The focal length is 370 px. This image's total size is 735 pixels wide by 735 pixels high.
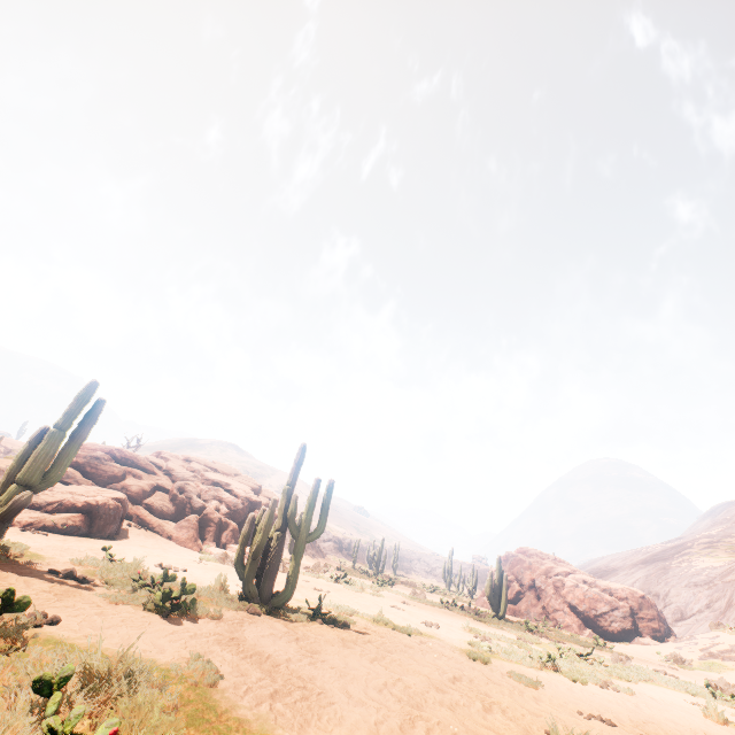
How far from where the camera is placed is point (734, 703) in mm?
10289

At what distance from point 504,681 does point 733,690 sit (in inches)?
387

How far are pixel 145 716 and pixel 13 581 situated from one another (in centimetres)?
497

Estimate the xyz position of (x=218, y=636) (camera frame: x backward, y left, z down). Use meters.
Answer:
(-5.42, 2.19, 3.97)

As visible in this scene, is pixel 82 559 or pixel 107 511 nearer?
pixel 82 559

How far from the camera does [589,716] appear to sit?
5953 millimetres

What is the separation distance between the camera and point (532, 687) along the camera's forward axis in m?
6.98

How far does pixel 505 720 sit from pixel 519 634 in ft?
39.5

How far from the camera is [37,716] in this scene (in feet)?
8.66

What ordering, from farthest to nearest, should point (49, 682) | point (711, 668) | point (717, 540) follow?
1. point (717, 540)
2. point (711, 668)
3. point (49, 682)

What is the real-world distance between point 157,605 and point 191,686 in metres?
2.82

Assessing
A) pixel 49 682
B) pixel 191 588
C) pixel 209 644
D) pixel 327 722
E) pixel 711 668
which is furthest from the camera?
pixel 711 668

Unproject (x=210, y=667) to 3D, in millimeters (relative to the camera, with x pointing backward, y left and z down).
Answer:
(-4289, 1830, 3505)

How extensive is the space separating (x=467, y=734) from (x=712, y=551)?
6458cm

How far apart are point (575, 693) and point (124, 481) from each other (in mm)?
19090

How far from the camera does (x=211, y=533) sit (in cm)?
1755

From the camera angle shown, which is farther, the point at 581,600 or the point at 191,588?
the point at 581,600

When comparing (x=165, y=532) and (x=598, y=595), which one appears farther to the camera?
(x=598, y=595)

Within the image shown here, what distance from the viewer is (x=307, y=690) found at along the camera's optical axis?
14.1 ft

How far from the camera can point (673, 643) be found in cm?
2119

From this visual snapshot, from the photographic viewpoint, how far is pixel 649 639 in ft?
71.5

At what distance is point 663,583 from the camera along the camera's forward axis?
4131 centimetres

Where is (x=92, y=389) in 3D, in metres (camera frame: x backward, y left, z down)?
(-7.91, 5.92, 0.48)
